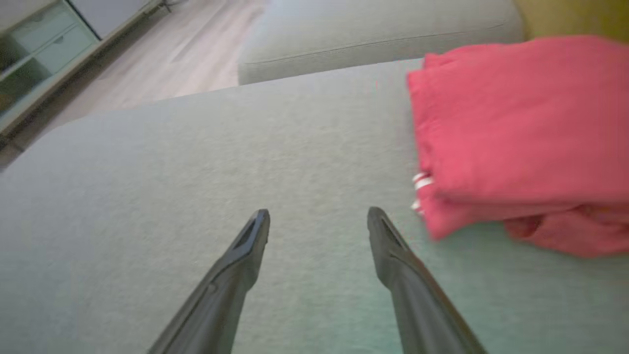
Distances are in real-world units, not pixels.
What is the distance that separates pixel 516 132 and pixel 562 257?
0.079 m

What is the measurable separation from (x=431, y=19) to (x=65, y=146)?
0.642m

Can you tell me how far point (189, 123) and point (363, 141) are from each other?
0.231 metres

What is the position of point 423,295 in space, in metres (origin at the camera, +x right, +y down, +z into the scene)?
(0.032, 0.029, 0.070)

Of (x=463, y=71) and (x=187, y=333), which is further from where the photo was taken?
(x=463, y=71)

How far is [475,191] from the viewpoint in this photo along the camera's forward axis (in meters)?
0.125

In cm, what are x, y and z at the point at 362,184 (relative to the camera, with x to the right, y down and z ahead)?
(3.8, -1.0, 19.3)

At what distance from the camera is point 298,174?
0.213 metres

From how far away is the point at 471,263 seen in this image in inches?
5.79

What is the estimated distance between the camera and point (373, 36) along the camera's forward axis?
0.413 m

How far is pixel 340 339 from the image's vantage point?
14.2 cm

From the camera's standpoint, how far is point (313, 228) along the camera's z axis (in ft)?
0.597

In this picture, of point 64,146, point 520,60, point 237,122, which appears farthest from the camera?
point 64,146

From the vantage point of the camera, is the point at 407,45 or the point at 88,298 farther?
the point at 407,45

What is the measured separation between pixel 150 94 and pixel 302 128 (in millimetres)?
1510

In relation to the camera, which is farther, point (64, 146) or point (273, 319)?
point (64, 146)

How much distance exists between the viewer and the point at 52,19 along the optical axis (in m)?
1.456

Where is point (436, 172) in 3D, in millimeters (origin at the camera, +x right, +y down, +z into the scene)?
(70, -14, 138)

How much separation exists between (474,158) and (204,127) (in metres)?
0.285

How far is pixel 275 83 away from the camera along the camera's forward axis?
333 mm

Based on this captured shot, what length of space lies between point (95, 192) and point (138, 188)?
2.73 inches

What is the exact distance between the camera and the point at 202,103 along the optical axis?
0.344m

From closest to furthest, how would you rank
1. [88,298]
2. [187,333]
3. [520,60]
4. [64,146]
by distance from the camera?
1. [187,333]
2. [520,60]
3. [88,298]
4. [64,146]
